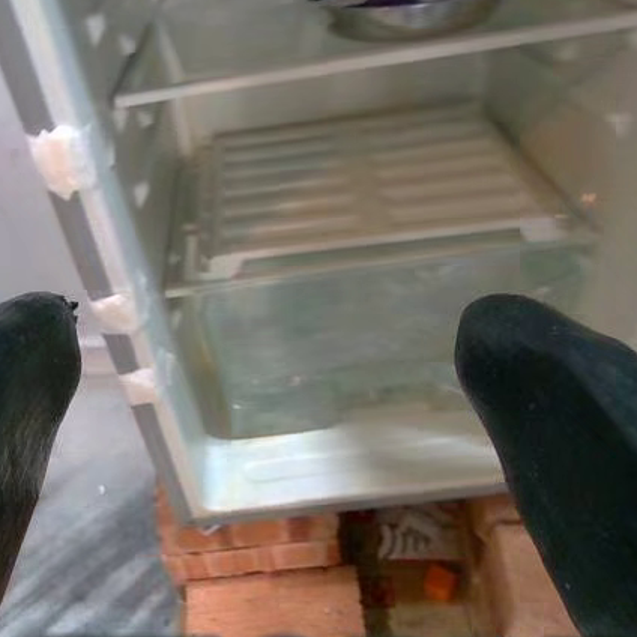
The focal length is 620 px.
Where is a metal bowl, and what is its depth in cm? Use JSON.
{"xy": [460, 12], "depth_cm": 43.4}
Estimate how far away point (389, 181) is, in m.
0.596
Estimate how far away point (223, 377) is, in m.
0.636
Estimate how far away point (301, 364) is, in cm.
62.7
